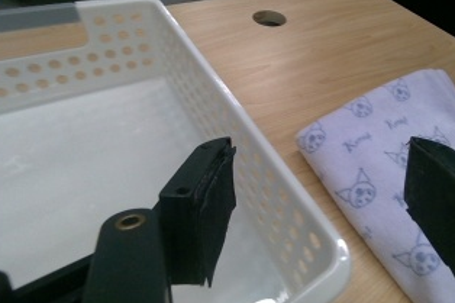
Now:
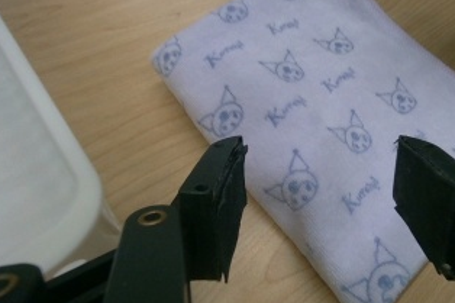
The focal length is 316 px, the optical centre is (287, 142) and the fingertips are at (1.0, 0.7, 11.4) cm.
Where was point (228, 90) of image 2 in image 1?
[362, 172]
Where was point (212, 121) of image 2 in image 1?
[349, 194]
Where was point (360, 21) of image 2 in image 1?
[453, 121]
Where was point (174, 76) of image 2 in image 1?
[318, 154]
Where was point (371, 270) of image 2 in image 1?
out of view
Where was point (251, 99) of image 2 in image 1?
[381, 181]
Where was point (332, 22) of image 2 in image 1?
[432, 121]
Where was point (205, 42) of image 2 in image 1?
[342, 131]
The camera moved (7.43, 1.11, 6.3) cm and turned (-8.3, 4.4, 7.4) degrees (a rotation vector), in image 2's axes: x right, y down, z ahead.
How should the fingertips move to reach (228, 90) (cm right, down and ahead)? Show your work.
Same point in image 1: (362, 172)
Lens distortion: small
Without the rotation = (362, 172) rotated by (8.3, -4.4, -7.4) degrees = (337, 118)
Shift in x = 337 - 228 = 109 px
Pixels from centre = 337 - 287 = 50 px
Depth = (focal length · move right - pixels from centre · move ahead) / shift = (316 · 7.43 - 50 · 6.3) / 109 = (2347.88 - 315) / 109 = 2032.88 / 109 = 18.7 cm
Right of the camera = (x - centre x) · depth / focal length = (228 - 287) · 18.7 / 316 = -3.5 cm
Down from the camera = (y - centre y) · depth / focal length = (90 - 142) · 18.7 / 316 = -3.1 cm
Offset = (right, down, depth) - fingertips = (-3.5, -3.1, 18.7) - (1.0, 0.7, 11.4) = (-4.5, -3.8, 7.3) cm
Between the fingers? no
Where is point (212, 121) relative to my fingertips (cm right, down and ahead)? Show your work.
Same point in image 1: (349, 194)
Lens distortion: small
Without the rotation = (349, 194) rotated by (8.3, -4.4, -7.4) degrees = (327, 141)
Shift in x = 327 - 212 = 115 px
Pixels from centre = 327 - 287 = 40 px
Depth = (focal length · move right - pixels from centre · move ahead) / shift = (316 · 7.43 - 40 · 6.3) / 115 = (2347.88 - 252) / 115 = 2095.88 / 115 = 18.2 cm
Right of the camera = (x - centre x) · depth / focal length = (212 - 287) · 18.2 / 316 = -4.3 cm
Down from the camera = (y - centre y) · depth / focal length = (121 - 142) · 18.2 / 316 = -1.2 cm
Offset = (right, down, depth) - fingertips = (-4.3, -1.2, 18.2) - (1.0, 0.7, 11.4) = (-5.3, -1.9, 6.8) cm
Between the fingers? no
